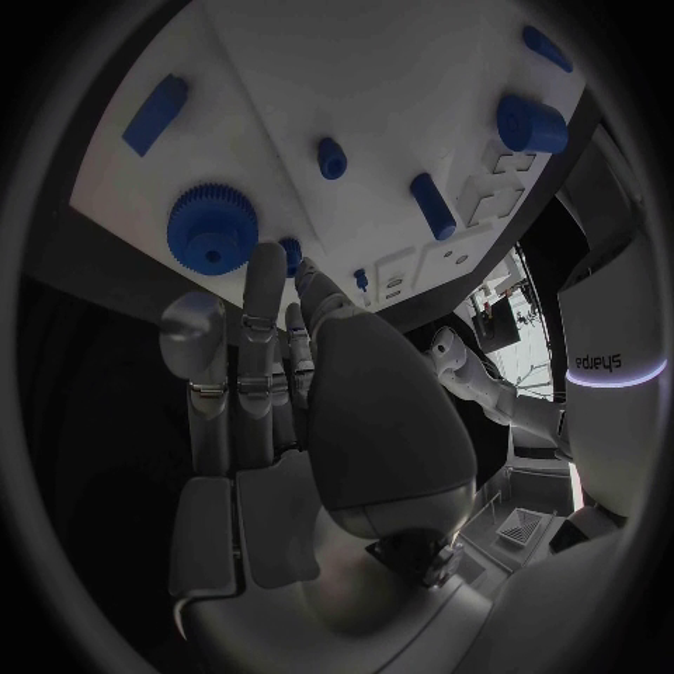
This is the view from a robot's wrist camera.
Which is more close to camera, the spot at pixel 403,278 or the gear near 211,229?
The gear near 211,229
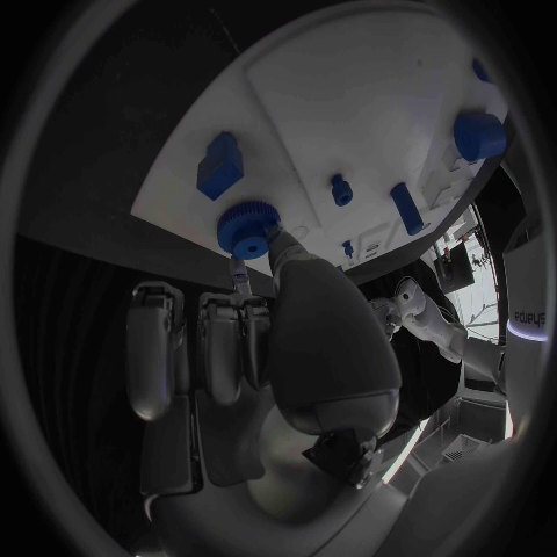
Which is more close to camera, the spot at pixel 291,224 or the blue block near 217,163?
The blue block near 217,163
